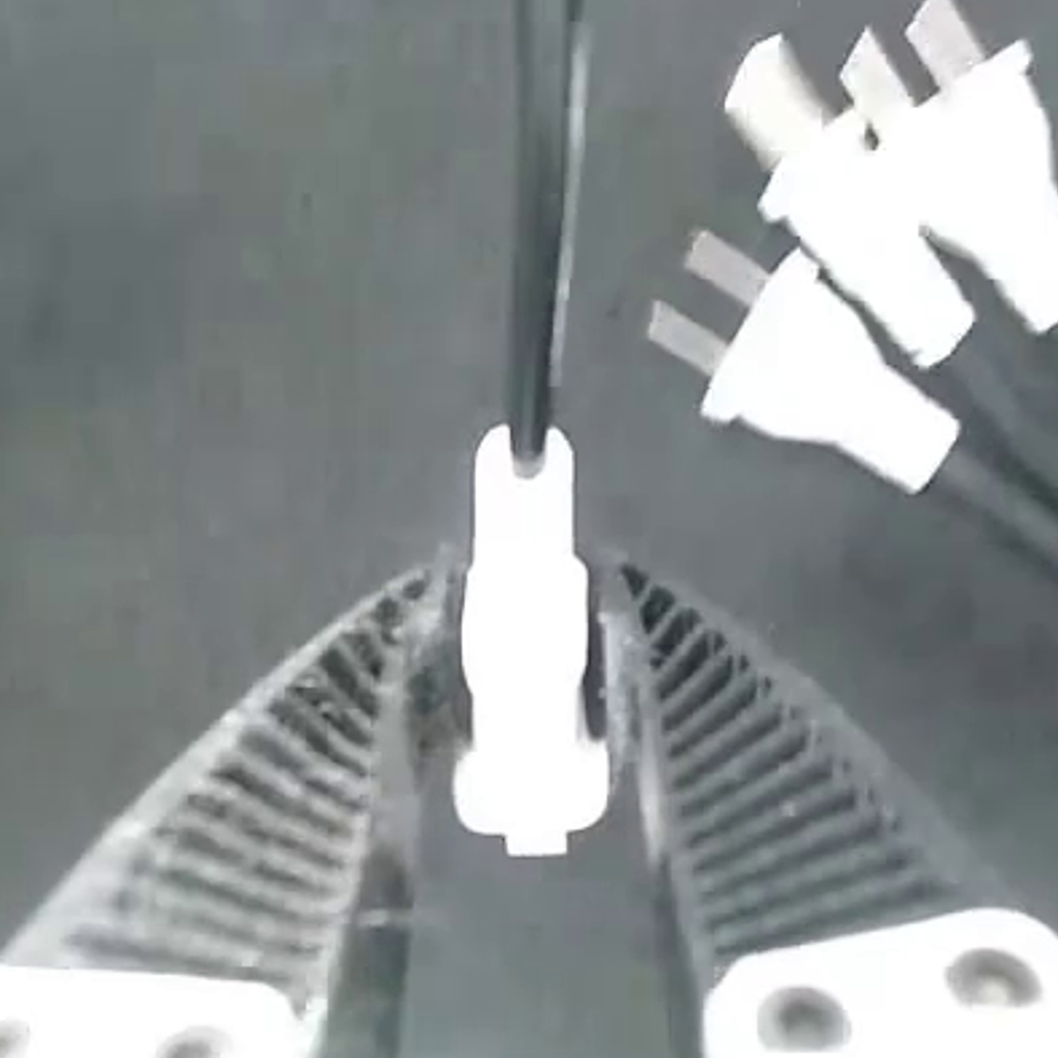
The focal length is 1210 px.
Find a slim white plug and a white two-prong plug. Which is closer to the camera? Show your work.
Slim white plug: pixel (530, 774), depth ≈ 12.0 cm
White two-prong plug: pixel (804, 377), depth ≈ 19.1 cm
Comparison: 12.0 < 19.1
Closer: slim white plug
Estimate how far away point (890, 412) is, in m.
0.192
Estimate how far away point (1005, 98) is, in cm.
18.7
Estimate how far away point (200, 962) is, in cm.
7.9
